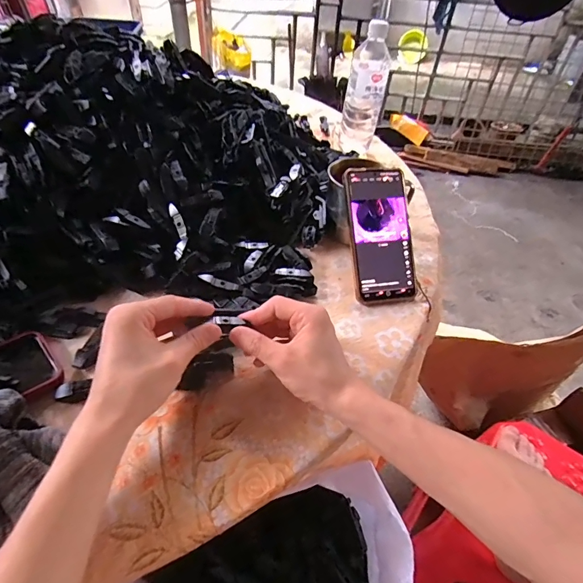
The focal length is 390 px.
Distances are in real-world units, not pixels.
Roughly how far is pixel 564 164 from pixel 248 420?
2.57 metres

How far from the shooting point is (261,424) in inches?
13.99

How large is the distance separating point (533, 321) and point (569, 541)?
4.930 feet

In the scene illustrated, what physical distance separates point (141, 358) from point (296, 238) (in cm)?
29.8

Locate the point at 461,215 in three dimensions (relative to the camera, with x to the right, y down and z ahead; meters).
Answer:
(0.876, -0.395, 1.990)

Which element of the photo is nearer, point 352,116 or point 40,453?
point 40,453

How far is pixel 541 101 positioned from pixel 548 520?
7.986 feet

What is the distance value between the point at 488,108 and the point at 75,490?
249.9 cm

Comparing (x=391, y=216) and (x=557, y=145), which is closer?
(x=391, y=216)

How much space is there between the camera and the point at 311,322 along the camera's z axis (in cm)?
34.9

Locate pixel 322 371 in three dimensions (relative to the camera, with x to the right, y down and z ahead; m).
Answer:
(0.027, 0.069, 0.331)

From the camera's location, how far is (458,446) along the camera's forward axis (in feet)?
0.95

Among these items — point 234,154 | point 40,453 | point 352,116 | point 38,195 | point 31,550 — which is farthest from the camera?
point 352,116

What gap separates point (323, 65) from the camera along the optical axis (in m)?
2.13

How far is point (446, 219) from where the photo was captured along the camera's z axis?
2.12 metres

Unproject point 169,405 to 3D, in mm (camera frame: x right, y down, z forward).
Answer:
(-114, 107, 360)

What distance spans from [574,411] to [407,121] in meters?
1.80

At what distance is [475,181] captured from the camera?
2194mm

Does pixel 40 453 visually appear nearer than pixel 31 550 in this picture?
No

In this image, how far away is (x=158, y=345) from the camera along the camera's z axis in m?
0.31

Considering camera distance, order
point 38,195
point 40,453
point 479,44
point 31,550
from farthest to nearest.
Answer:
point 479,44
point 38,195
point 40,453
point 31,550

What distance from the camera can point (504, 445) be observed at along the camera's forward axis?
0.66 meters

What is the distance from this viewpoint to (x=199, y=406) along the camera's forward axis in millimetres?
361
